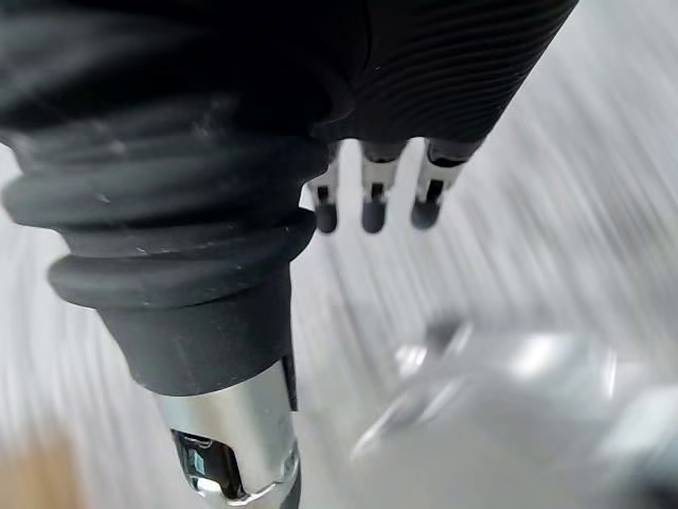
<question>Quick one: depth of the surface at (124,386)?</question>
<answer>31.7 in</answer>
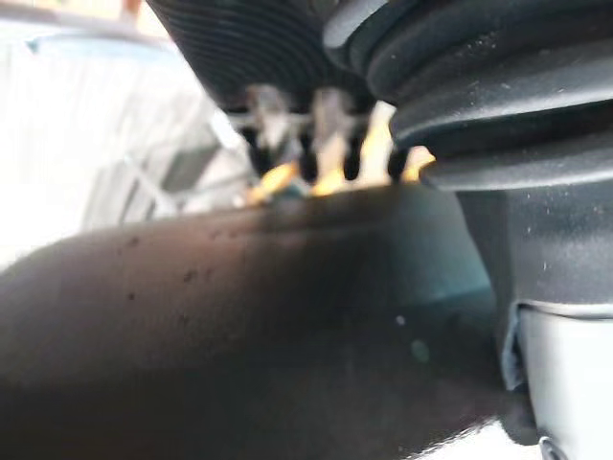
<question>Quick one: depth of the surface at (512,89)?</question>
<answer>1.9 in</answer>
